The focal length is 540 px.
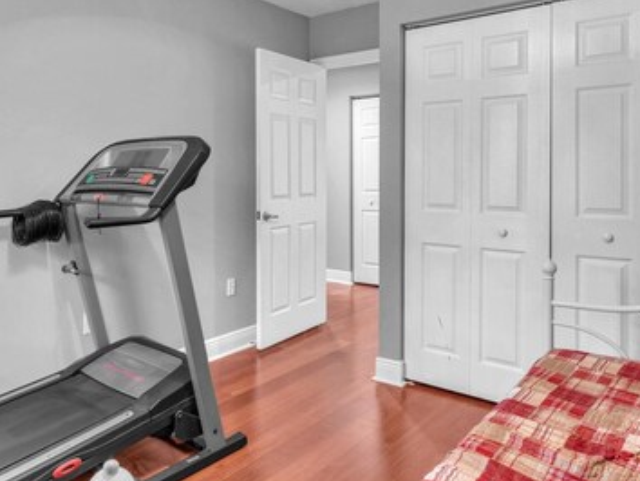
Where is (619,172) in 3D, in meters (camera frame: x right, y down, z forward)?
(1.37, -0.33, 2.65)

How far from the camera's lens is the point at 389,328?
3.36m

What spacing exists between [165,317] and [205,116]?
4.32ft

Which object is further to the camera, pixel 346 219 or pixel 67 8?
pixel 346 219

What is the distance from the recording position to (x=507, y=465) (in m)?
1.44

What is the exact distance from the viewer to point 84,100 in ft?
8.96

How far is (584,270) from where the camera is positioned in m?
2.79

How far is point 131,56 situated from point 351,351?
8.05ft

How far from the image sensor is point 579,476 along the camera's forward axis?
4.73 feet

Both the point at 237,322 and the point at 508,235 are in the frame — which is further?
the point at 237,322

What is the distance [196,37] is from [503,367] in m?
2.66

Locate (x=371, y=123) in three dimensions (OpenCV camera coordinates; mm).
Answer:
(541, -1290, 5843)

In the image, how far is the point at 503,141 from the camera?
2.90 meters

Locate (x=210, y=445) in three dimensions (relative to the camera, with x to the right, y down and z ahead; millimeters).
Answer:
(-486, 868, 2431)

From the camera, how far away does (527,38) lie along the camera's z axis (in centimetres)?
278

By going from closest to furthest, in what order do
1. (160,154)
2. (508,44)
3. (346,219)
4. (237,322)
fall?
(160,154) < (508,44) < (237,322) < (346,219)

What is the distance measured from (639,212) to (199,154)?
1999 mm

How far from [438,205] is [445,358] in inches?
33.8

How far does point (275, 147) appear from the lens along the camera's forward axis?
3.77 m

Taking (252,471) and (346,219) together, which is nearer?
(252,471)

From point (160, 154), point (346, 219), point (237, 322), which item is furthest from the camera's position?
point (346, 219)

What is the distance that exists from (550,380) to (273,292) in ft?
7.29

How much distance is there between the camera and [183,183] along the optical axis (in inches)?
85.3
